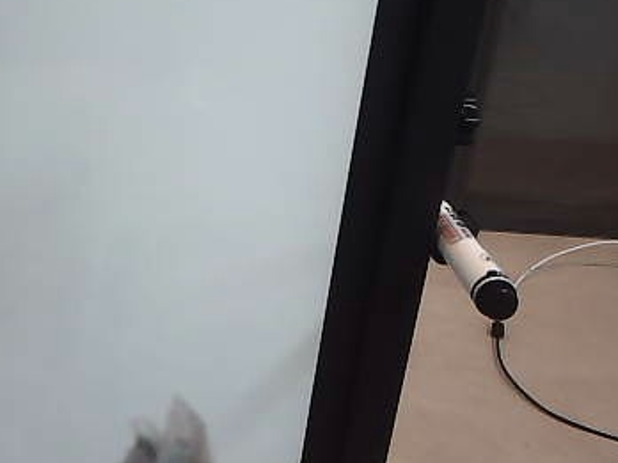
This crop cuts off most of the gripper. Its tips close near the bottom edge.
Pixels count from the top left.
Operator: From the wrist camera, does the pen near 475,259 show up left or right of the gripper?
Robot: Right, I think.
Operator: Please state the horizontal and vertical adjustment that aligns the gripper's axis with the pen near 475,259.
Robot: Shift 3.7 inches right and 4.4 inches down.
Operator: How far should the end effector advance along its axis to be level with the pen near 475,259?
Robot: Close to 6.8 inches.
